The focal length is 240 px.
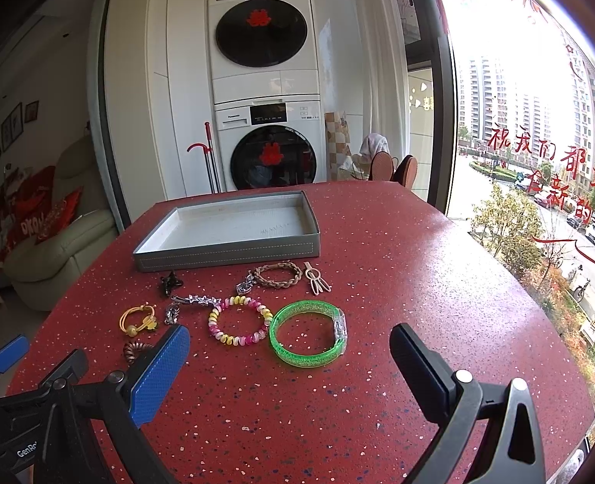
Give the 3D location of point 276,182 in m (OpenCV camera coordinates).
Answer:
(-0.121, -0.351, 1.373)

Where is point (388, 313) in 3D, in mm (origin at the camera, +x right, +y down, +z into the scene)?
(98, 75, 233)

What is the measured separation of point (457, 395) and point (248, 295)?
24.7 centimetres

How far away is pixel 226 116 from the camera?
1.15 meters

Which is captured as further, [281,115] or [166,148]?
[281,115]

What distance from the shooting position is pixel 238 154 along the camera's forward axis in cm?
127.0

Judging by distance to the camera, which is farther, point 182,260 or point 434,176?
point 434,176

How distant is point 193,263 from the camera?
324 mm

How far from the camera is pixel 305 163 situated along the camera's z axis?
1338mm

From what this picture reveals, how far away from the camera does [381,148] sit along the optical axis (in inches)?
41.20

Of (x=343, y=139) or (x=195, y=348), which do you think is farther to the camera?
(x=343, y=139)

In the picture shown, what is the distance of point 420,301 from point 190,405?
260 millimetres

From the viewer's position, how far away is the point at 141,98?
0.79 m

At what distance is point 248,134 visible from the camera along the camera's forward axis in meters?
1.22

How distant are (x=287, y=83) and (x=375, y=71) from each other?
489 mm

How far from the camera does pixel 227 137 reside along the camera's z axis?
1.22 metres

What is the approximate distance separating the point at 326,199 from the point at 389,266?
0.931 feet
